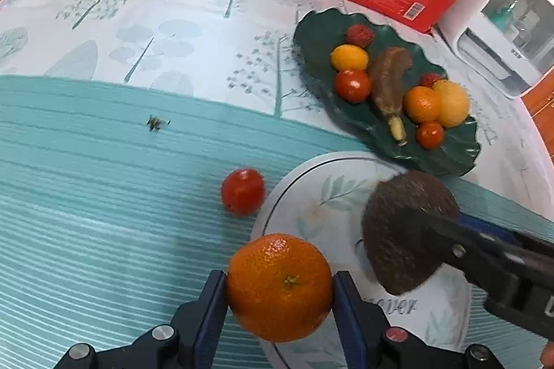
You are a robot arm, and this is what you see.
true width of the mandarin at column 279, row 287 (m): 0.041
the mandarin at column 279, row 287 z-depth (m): 0.104
